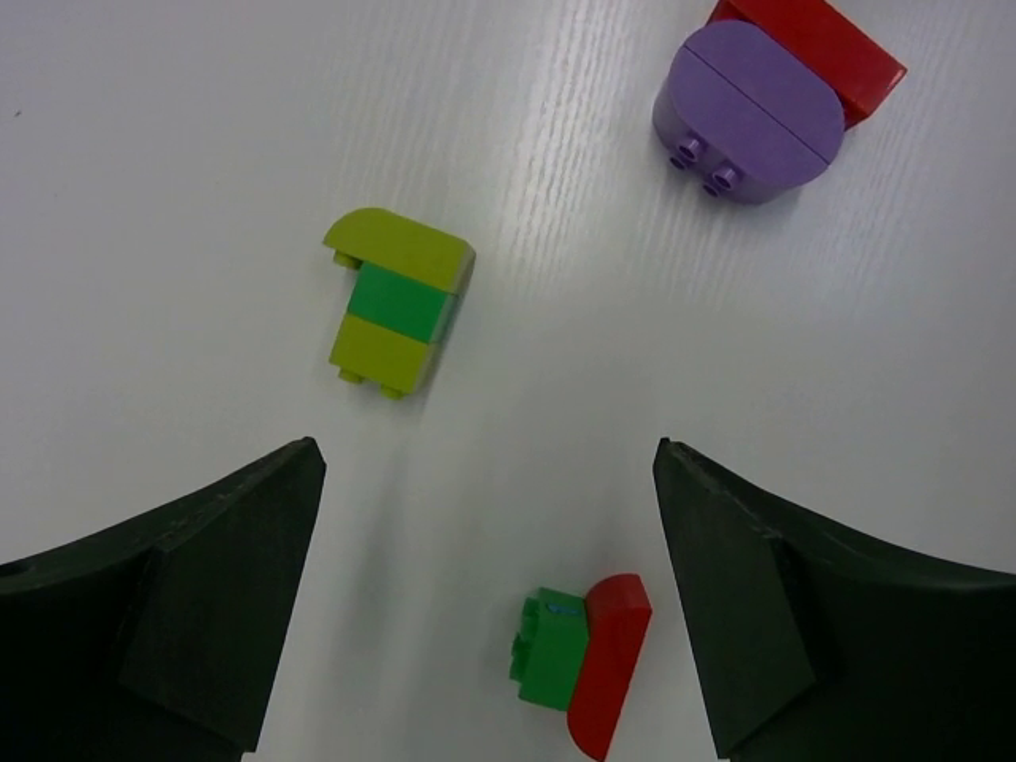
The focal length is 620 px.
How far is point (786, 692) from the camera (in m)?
0.082
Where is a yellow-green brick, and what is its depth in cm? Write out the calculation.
Location: (386, 238)
Edge pixels: (330, 228), (469, 265)
Apparent size = √((469 - 330)² + (265 - 228)²) = 144 px
Real size ≈ 5.0 cm
Distance = focal length × real size / apparent size = 620 × 5.0 / 144 = 21.5 cm
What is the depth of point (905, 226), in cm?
23.3
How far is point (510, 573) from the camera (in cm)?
25.5
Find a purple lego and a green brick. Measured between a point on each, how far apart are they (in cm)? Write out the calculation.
Purple lego: at (746, 118), depth ≈ 20.4 cm
Green brick: at (548, 650), depth ≈ 22.5 cm
Gap across the image ≈ 19.6 cm
Depth gap = 22.5 - 20.4 = 2.1 cm
Straight-line distance = √(gap across the image² + depth gap²) = √(19.6² + 2.1²) = 19.7 cm
